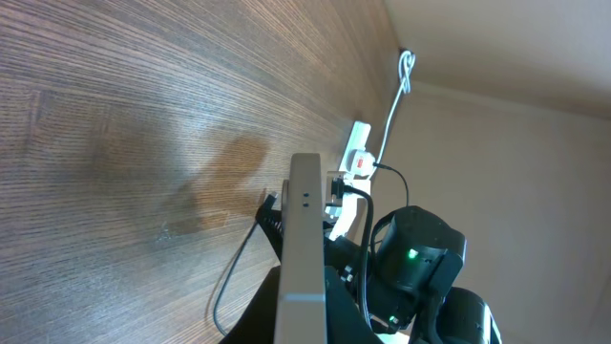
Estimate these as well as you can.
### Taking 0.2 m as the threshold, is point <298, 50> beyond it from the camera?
Yes.

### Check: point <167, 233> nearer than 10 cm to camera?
No.

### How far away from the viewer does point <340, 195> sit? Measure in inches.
I'd say 13.3 in.

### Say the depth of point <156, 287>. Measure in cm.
Roughly 27.7 cm.

